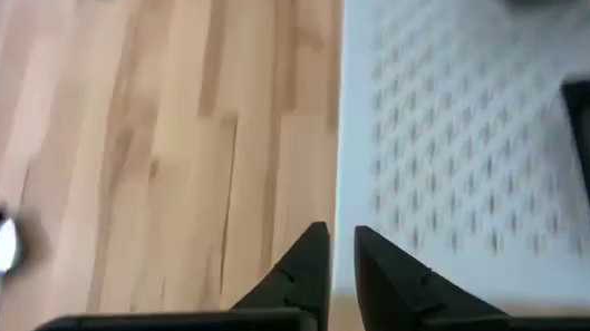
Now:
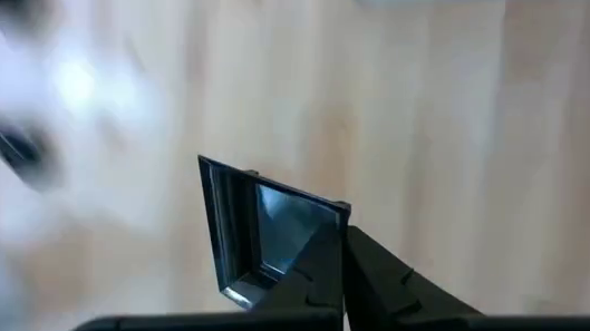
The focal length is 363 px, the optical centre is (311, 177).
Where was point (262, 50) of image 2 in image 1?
hidden
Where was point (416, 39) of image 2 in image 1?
hidden
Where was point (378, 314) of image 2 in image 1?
on the gripper
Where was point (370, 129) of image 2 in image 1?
out of view
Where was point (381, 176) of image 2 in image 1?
out of view
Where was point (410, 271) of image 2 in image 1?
on the gripper
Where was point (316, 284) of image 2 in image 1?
on the gripper
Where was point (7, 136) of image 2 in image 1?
out of view
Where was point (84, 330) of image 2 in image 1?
on the gripper
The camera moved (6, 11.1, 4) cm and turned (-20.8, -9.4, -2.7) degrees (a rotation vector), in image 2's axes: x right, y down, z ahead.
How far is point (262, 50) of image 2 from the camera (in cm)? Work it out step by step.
In image 1: hidden, so can't triangulate
Depth by eye ≈ 29.0 cm
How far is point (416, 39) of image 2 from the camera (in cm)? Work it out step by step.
In image 1: hidden, so can't triangulate
Depth by eye ≈ 25.2 cm
